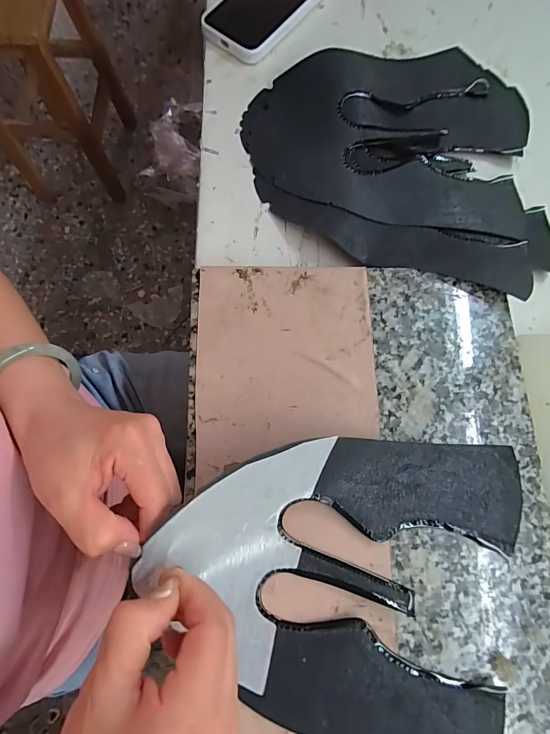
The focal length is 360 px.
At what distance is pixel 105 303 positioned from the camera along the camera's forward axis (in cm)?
109.2

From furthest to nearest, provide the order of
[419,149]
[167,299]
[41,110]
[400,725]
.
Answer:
[41,110]
[167,299]
[419,149]
[400,725]

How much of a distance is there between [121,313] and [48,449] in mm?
985

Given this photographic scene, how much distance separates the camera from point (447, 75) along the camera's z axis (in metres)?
0.434

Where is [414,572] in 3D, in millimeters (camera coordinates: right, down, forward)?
(102, 152, 256)

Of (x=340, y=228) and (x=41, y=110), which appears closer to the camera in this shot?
(x=340, y=228)

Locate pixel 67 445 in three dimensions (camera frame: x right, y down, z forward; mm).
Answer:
(-117, 45, 196)

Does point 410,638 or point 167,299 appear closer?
point 410,638

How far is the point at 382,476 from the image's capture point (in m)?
0.266

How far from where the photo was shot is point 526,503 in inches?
10.84

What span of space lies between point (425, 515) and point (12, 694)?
0.341m

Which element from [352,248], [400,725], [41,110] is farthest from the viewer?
[41,110]

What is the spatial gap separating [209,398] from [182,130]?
4.609ft

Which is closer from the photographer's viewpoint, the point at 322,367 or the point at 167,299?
the point at 322,367

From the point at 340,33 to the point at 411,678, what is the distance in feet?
2.120

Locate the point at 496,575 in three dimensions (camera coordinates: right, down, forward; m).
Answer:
(0.162, 0.154, 0.258)

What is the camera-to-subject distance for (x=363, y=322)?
311 mm

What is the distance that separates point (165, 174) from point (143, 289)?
1.347ft

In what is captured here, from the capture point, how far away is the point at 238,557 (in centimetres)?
23.6

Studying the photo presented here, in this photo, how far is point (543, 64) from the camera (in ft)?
1.487

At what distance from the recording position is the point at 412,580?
0.833 feet

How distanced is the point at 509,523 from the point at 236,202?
1.211 ft

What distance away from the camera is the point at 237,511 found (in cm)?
22.7
